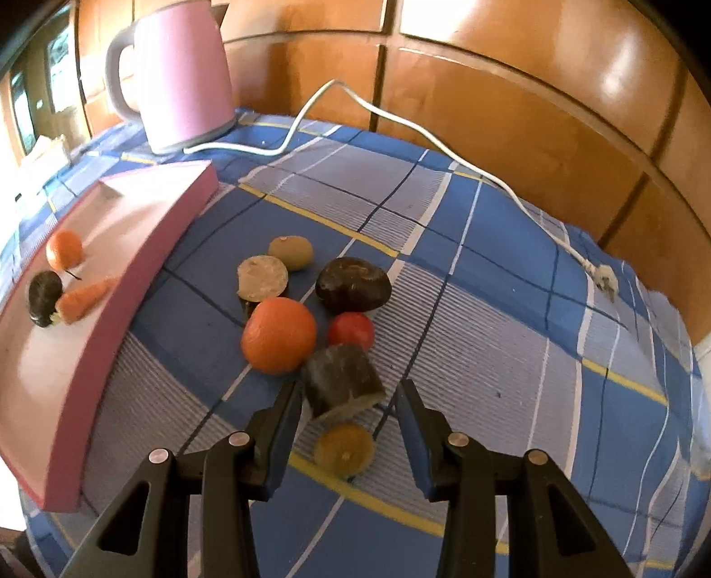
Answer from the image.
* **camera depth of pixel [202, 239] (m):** 0.191
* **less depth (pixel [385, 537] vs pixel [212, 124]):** pixel [385, 537]
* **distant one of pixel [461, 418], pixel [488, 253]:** pixel [488, 253]
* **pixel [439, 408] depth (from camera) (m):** 0.138
